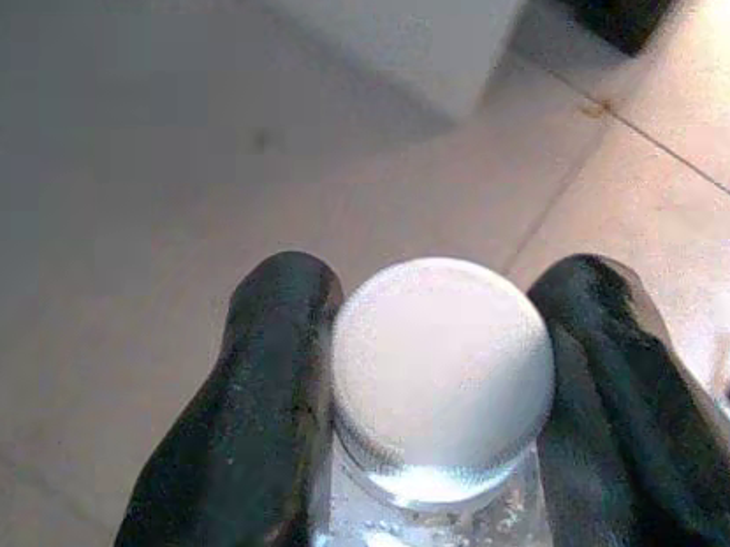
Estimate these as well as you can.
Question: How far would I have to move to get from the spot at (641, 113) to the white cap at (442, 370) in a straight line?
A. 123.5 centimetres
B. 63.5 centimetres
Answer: B

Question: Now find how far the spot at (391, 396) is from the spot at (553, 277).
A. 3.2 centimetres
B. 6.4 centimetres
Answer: A

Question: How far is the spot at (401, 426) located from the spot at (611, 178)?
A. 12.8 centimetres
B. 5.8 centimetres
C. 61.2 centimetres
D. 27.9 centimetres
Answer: C

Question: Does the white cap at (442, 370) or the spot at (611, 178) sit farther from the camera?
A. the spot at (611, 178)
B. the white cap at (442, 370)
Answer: A

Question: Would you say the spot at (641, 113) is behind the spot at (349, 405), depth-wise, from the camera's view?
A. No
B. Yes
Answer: B

